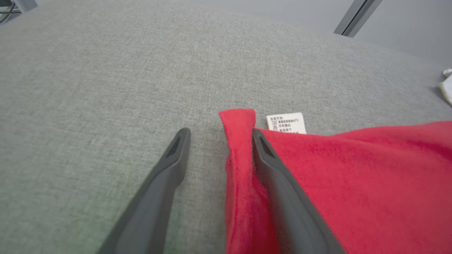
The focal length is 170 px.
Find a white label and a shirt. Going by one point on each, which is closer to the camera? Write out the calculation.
White label: at (286, 122), depth ≈ 12.4 cm
Shirt: at (352, 176), depth ≈ 10.3 cm
Comparison: 10.3 < 12.4
Closer to the camera: shirt
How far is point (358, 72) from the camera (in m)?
0.181
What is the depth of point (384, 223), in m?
0.090
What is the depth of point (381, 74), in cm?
18.5
